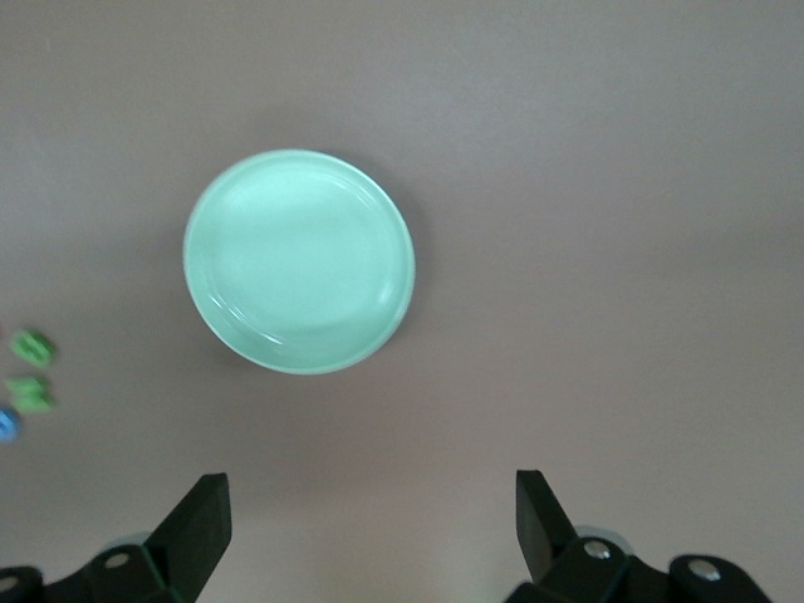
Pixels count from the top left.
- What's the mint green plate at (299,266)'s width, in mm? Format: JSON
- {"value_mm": 199}
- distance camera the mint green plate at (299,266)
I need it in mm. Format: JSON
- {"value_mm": 446}
